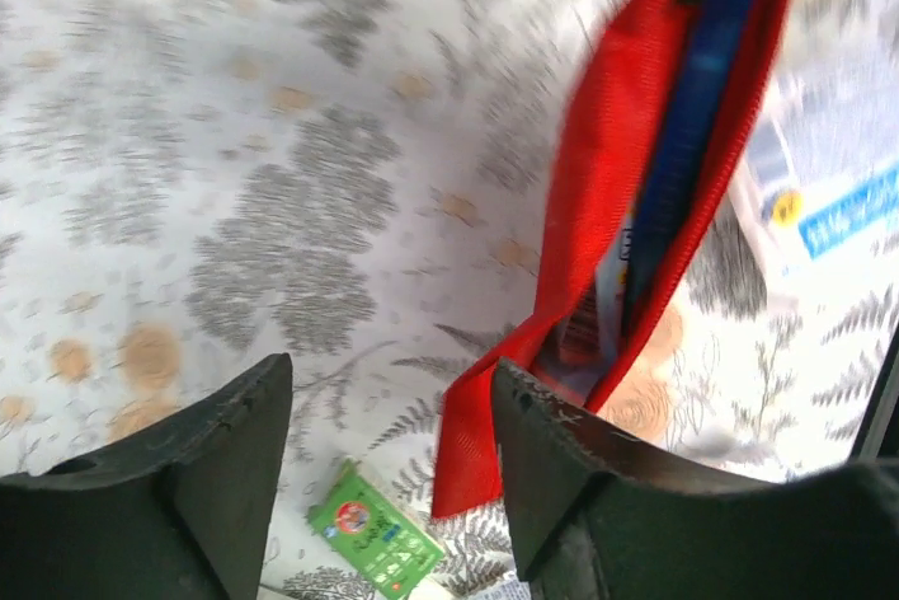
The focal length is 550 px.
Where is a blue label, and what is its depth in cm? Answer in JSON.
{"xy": [865, 205], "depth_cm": 24.7}
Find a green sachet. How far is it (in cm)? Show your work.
Location: (375, 531)
Endpoints: (346, 560), (399, 505)
Size in pixels = √((399 - 346)² + (560 - 505)²) = 76 px
Physical size ≈ 3.6 cm
Distance = focal length × physical size / size in pixels = 550 × 3.6 / 76 = 26.1 cm
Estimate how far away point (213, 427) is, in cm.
9.2
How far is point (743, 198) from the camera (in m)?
0.24
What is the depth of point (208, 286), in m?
0.27
